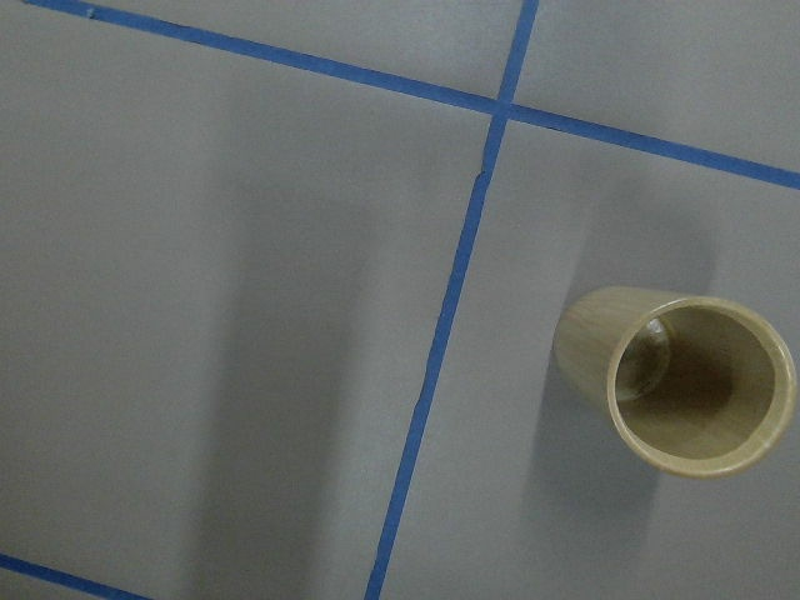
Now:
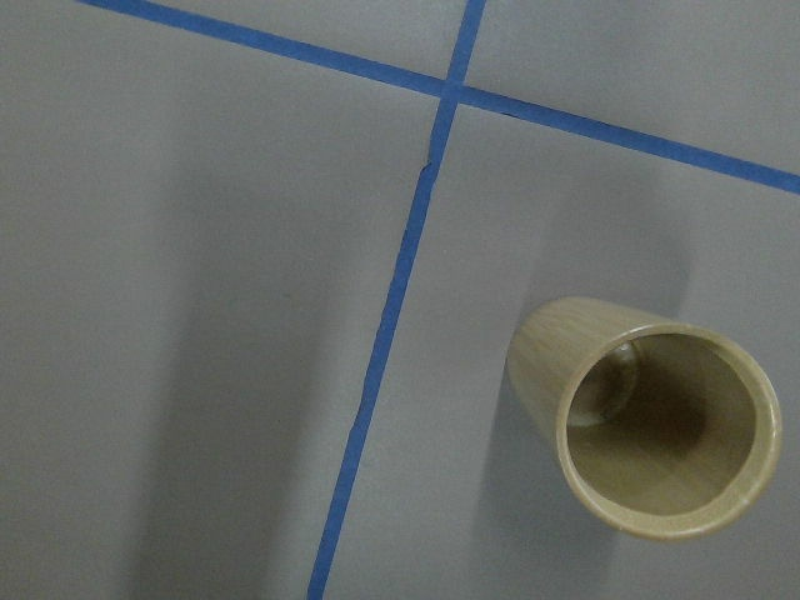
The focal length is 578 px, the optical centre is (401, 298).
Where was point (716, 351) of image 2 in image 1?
[739, 320]
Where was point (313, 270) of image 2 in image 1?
[382, 266]
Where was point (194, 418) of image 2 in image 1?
[279, 396]
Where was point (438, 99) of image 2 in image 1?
[490, 116]
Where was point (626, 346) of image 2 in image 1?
[660, 329]
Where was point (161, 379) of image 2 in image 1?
[251, 362]
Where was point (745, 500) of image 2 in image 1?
[767, 444]
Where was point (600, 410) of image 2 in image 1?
[638, 386]
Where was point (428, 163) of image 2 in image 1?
[482, 171]
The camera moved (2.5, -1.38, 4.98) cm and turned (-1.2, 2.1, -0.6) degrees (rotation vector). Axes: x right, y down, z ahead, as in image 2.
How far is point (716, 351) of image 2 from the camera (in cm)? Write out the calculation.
Same point in image 1: (739, 320)
Lens distortion: small
Corrected for the turn = (739, 320) rotated by (1.2, -2.1, 0.6) degrees = (711, 311)
Parallax in y = 311 − 351 = -40 px
Pixels from centre = 311 − 298 = 13 px
Depth = (focal length × move down − pixels from centre × move ahead) ÷ parallax = (578 × (-1.38) − 13 × 4.98) ÷ (-40) = (-797.64 − 64.74) ÷ (-40) = -862.38 ÷ (-40) = 21.6 cm
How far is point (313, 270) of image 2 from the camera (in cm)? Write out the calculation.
Same point in image 1: (382, 266)
Lens distortion: small
Corrected for the turn = (382, 266) rotated by (1.2, -2.1, 0.6) degrees = (361, 253)
Parallax in x = 361 − 313 = 48 px
Pixels from centre = 361 − 401 = -40 px
Depth = (focal length × move right − pixels from centre × move ahead) ÷ parallax = (578 × 2.5 − (-40) × 4.98) ÷ 48 = (1445 − (-199.2)) ÷ 48 = 1644.2 ÷ 48 = 34.3 cm
